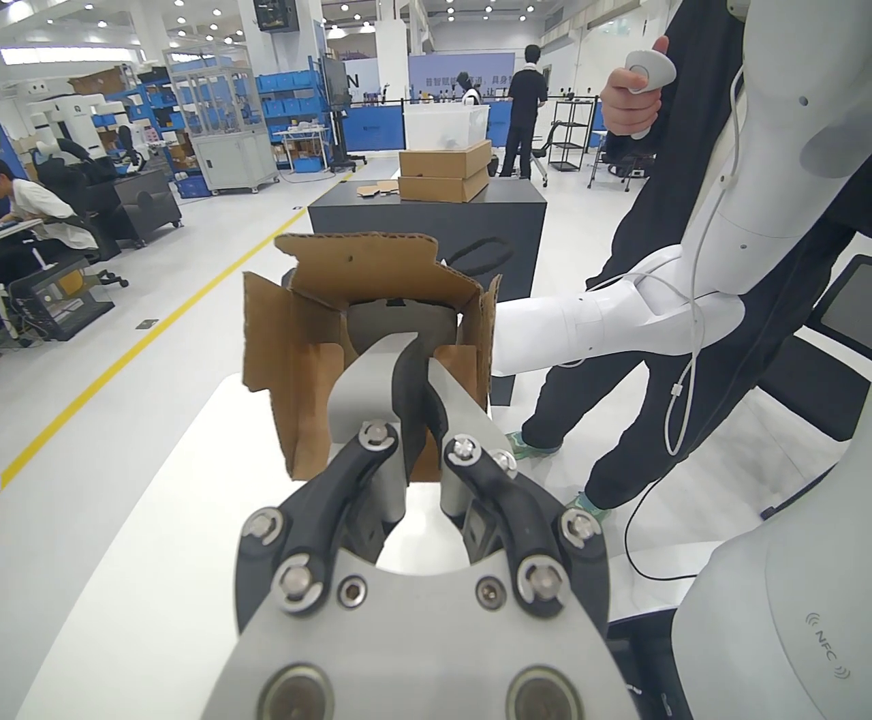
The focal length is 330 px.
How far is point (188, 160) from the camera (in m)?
4.57
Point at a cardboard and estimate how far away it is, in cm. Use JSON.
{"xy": [416, 163], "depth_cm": 93.5}
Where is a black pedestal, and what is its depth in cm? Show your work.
Pixel: (509, 208)
Edge pixels: (312, 204), (538, 244)
Size in pixels = √((538 − 312)² + (244 − 204)²) = 230 px
Actual size ≈ 71.6 cm
Distance = focal length × actual size / size in pixels = 330 × 71.6 / 230 = 102.7 cm
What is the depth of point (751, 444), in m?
1.31
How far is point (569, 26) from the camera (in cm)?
543.0
